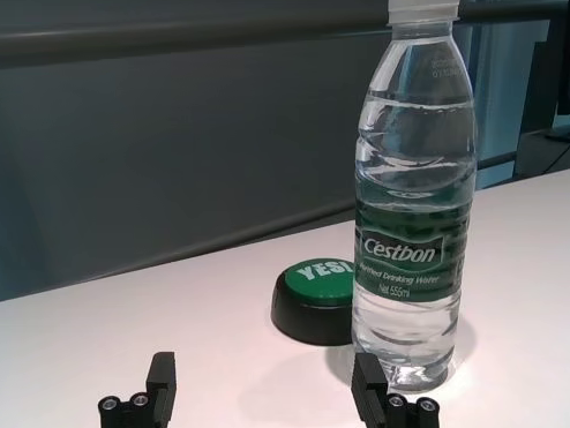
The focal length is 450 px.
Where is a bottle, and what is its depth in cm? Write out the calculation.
Position in the image: (414, 156)
Endpoints: (355, 181), (473, 183)
Size in the image = √((473 − 355)² + (183 − 181)²) = 118 px
Real size ≈ 5.8 cm
Depth = focal length × real size ÷ size in the image = 450 × 5.8 ÷ 118 = 22.1 cm
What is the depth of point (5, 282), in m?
0.856
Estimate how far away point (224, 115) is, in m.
0.929
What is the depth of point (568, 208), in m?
0.523
